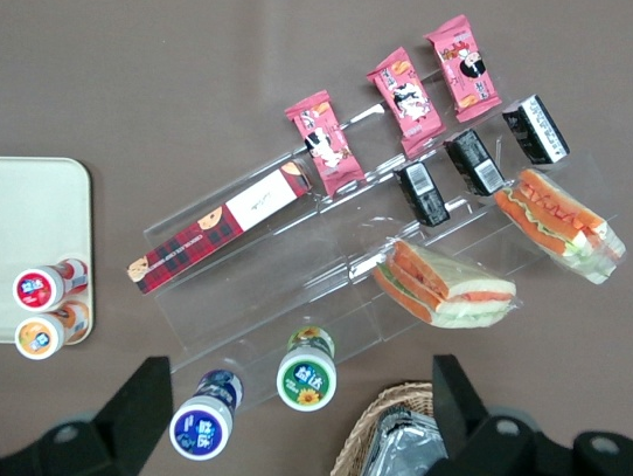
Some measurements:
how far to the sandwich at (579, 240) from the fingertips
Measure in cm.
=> About 30.8 cm straight-line.
